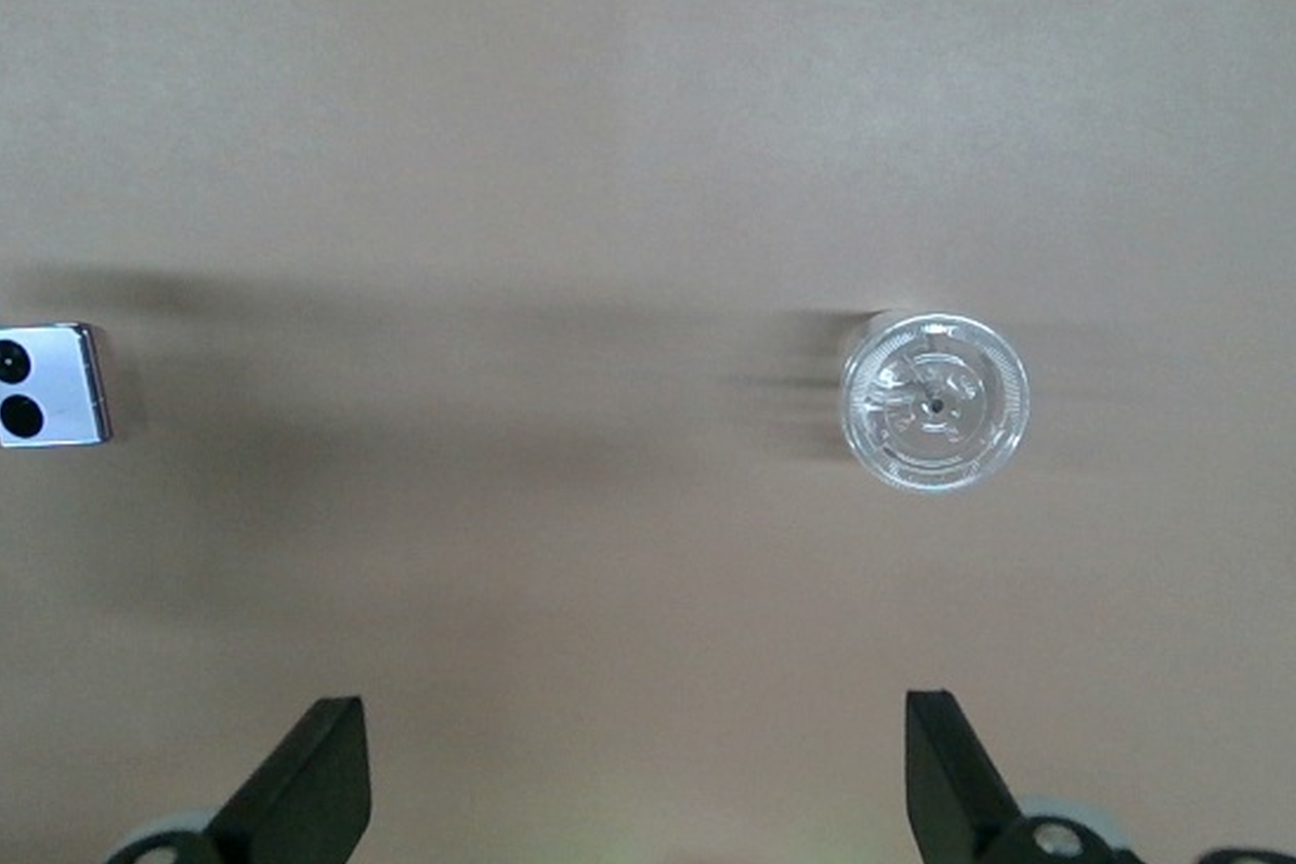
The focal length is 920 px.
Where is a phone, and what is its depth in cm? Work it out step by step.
Location: (38, 367)
Opposite edges: (33, 326), (55, 444)
Size in the image = sqrt((55 - 33)^2 + (444 - 326)^2) = 120 px
Real size: about 8.5 cm
Depth = focal length * real size / size in the image = 920 * 8.5 / 120 = 65.2 cm
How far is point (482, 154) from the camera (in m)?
0.608
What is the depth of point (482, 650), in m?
0.689
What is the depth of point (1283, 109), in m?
0.574
